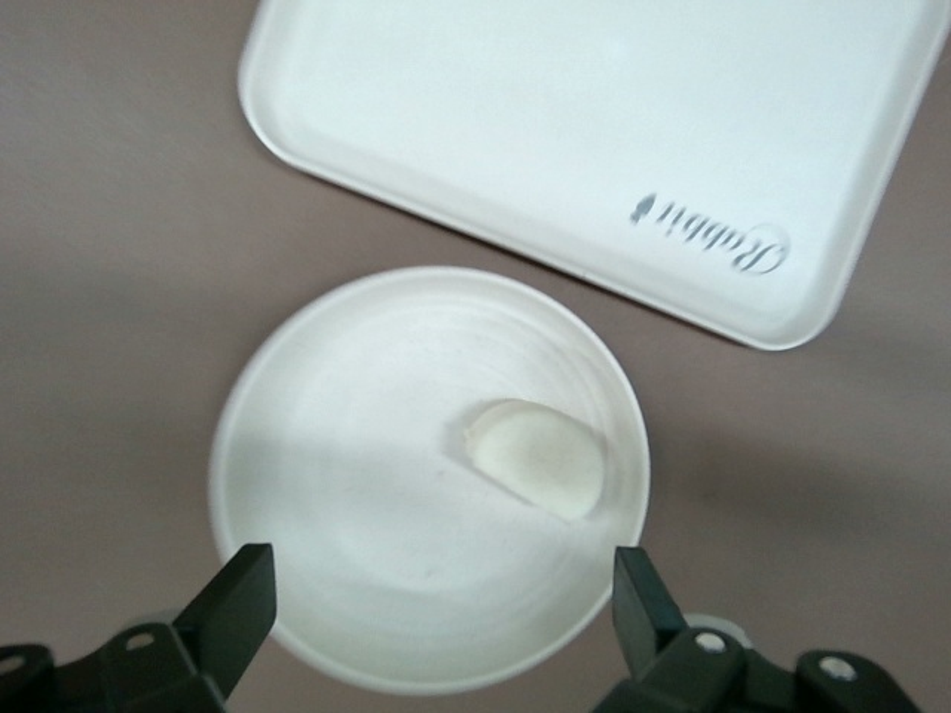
Operator: Q: lateral offset of the bun at [537, 458] from the end effector's fingertips. A rough figure will do.
Robot: 4 centimetres right
